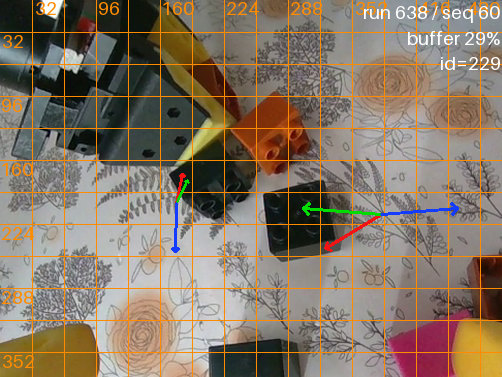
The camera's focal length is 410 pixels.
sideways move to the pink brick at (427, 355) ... Right 5.5 centimeters.
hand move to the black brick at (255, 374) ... Left 0.7 centimeters / down 6.1 centimeters / forward 4.3 centimeters.
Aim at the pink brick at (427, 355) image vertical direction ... Down.
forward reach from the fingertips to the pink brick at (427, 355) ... 3.5 centimeters.
